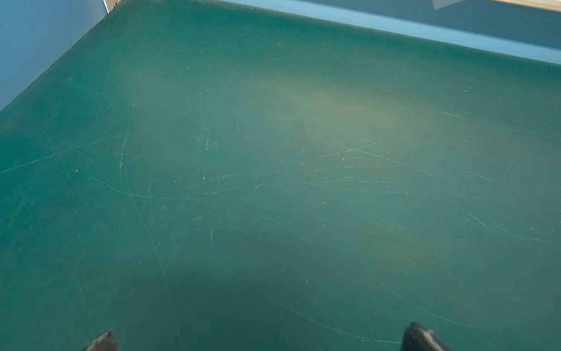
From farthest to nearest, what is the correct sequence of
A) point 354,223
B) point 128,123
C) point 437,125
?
1. point 437,125
2. point 128,123
3. point 354,223

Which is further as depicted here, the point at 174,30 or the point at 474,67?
the point at 474,67

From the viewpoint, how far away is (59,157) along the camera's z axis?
19.5cm

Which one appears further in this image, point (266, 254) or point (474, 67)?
point (474, 67)

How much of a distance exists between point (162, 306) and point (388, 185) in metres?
0.18

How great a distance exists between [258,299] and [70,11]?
1.148ft

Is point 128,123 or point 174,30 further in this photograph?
point 174,30

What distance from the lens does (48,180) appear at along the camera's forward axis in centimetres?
18.3

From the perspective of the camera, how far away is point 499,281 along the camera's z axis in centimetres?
19.3

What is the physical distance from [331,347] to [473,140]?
221 mm

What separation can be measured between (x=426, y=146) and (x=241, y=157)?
0.16 metres

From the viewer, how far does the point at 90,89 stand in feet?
0.79

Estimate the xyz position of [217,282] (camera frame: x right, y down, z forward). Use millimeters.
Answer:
(-38, 59, 163)

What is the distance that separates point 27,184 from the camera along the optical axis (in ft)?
0.58

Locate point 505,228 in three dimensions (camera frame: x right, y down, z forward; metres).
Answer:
(0.163, 0.036, 0.218)

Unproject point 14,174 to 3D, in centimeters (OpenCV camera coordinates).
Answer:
(-18.5, -0.1, 18.1)

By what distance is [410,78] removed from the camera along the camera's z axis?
31.6cm

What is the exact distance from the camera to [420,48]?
359 mm

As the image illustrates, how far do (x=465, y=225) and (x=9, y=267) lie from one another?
296mm

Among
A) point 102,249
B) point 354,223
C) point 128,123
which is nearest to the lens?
point 102,249

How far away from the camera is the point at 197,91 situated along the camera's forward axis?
25.6 centimetres

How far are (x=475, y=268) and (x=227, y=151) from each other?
0.19 metres

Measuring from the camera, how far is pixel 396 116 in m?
0.28
